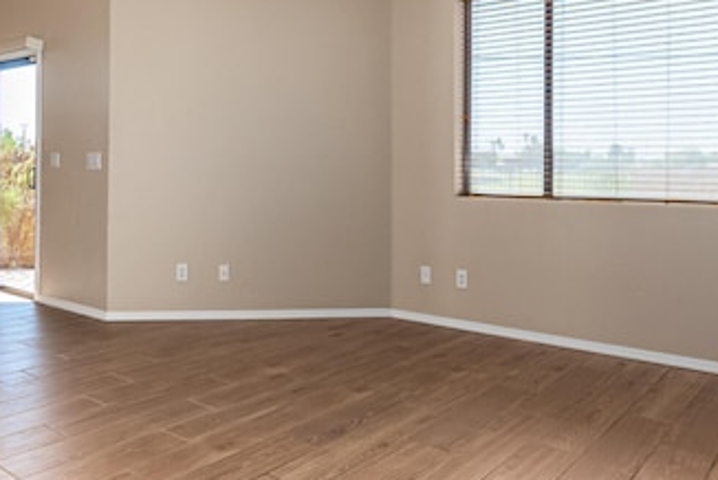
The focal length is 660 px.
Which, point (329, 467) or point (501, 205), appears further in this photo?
point (501, 205)

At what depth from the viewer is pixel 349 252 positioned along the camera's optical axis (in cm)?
500

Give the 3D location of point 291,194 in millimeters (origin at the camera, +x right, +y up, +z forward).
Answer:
(-506, 349, 4911)

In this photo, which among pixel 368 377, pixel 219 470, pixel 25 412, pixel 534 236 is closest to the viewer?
pixel 219 470

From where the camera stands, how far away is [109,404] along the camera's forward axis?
3.19 m

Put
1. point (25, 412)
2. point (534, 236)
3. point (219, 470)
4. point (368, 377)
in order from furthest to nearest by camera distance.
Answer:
point (534, 236), point (368, 377), point (25, 412), point (219, 470)

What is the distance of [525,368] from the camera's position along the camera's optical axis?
3872 mm

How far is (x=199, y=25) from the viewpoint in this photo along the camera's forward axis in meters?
4.68

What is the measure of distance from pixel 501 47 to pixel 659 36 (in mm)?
996

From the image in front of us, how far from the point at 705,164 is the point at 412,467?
2517 millimetres

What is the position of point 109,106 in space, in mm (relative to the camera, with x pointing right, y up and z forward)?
(-1811, 969, 4644)

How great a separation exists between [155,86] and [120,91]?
0.25m

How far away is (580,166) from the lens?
428 cm

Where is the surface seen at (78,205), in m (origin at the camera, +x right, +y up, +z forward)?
(-2.14, 0.27, 4.95)

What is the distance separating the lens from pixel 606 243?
4.13 m

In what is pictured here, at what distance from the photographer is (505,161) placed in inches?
180

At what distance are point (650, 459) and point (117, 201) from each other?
12.0 ft

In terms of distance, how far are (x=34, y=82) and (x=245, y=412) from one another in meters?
3.78

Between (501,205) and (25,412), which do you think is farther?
(501,205)

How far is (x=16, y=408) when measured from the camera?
3104mm

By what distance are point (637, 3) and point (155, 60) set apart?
324 cm

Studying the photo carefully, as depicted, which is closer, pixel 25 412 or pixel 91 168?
pixel 25 412

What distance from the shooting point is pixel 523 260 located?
4.45 m
